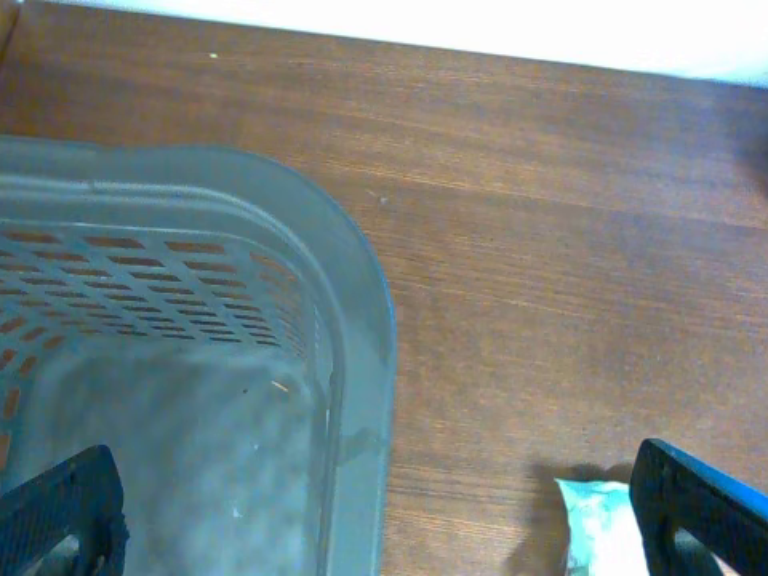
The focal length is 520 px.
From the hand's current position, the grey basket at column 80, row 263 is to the left.
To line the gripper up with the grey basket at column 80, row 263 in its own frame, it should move 14.4 centimetres left and 2.6 centimetres down.
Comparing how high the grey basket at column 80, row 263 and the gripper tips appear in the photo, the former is higher.
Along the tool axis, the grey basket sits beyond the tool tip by 15.8 centimetres.
